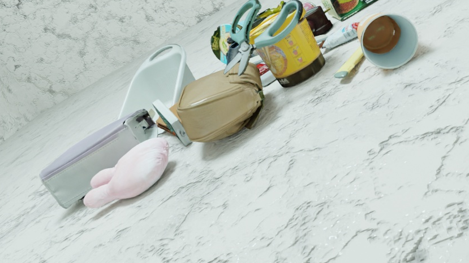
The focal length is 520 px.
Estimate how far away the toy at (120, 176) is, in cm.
86.7
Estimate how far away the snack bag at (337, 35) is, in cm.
97.7
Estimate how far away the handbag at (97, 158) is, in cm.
99.5
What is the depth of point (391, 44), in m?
0.729
